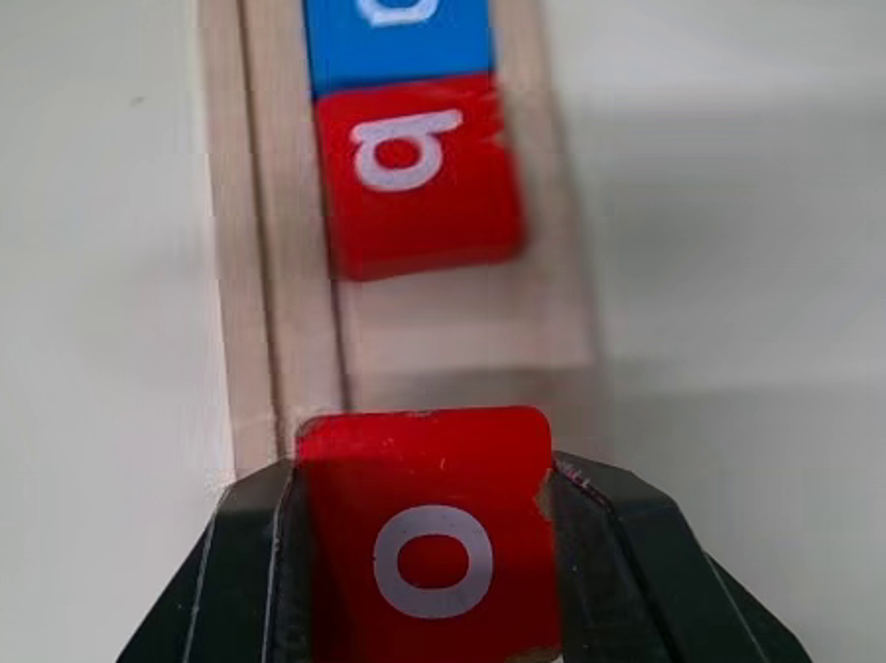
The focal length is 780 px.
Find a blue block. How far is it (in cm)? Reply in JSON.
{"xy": [386, 24], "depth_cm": 13.5}
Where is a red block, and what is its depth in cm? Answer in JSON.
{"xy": [416, 160], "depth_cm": 13.1}
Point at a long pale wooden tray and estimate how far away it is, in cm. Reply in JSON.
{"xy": [501, 333], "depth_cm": 13.3}
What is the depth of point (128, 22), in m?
0.15
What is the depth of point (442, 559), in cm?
9.4
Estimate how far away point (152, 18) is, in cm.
14.7
